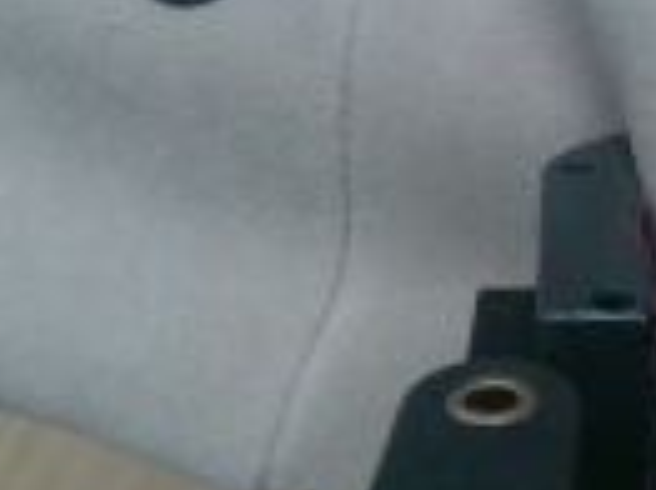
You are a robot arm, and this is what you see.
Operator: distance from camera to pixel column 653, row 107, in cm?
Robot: About 9.7 centimeters.
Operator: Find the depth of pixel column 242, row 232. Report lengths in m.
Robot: About 0.136 meters.
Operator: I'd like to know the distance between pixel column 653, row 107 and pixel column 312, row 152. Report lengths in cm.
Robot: About 4.4 centimeters.
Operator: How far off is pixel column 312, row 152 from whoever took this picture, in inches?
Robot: About 5.0 inches.
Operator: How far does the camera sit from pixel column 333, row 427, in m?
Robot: About 0.128 meters.
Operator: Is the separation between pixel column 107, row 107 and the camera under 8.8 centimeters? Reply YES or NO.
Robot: NO.
